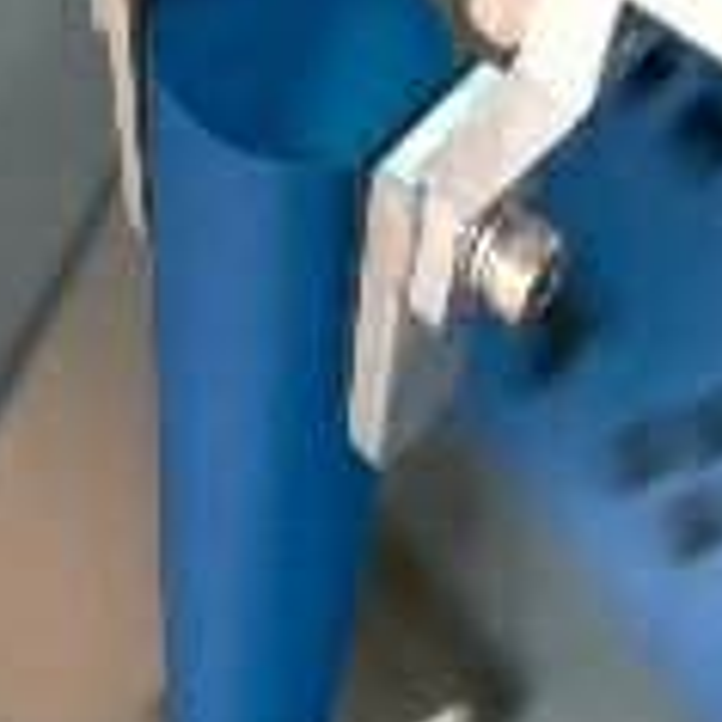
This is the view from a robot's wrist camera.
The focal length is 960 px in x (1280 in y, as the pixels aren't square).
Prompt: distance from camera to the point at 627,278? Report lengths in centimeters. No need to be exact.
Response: 36 centimeters

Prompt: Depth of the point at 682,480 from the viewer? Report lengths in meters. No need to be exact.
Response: 0.35 meters

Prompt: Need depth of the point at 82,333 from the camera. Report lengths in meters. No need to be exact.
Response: 0.47 meters

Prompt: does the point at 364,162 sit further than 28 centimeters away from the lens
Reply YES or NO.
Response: NO

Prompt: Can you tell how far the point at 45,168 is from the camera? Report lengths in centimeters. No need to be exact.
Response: 45 centimeters

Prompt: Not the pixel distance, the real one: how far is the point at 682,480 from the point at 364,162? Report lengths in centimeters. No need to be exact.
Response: 26 centimeters

